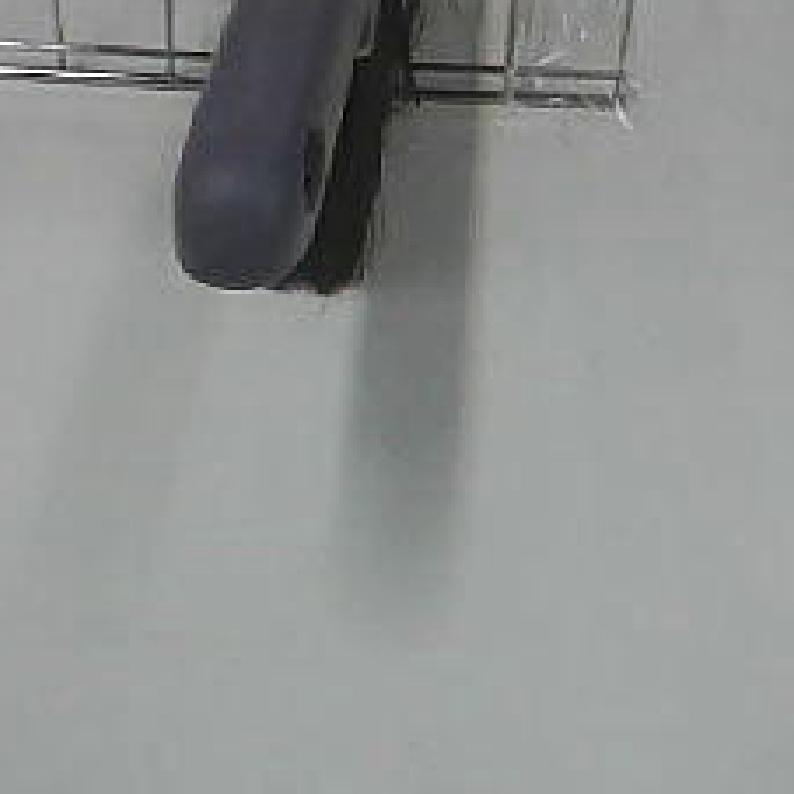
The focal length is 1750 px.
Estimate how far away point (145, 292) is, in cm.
50.8
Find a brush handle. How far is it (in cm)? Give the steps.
Position in the image: (302, 22)
Endpoints: (221, 39), (352, 80)
Size in pixels = √((352 - 221)² + (80 - 39)²) = 137 px
Actual size ≈ 2.9 cm
Depth = focal length × actual size / size in pixels = 1750 × 2.9 / 137 = 37.0 cm
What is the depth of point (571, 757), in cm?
41.0
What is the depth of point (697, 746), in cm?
41.3
